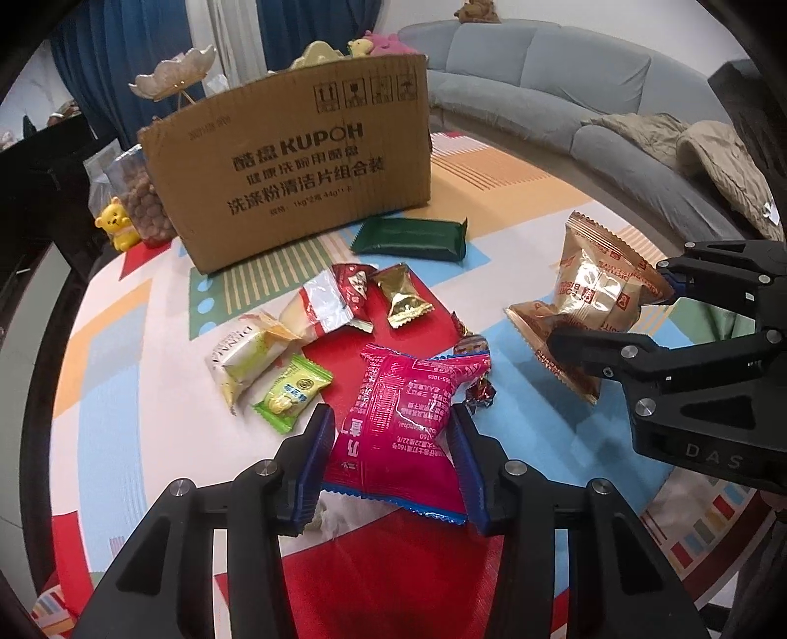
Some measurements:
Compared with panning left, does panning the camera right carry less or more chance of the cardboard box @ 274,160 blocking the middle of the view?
less
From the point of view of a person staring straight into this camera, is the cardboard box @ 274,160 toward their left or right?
right
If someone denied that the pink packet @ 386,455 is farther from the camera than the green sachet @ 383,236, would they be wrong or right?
right
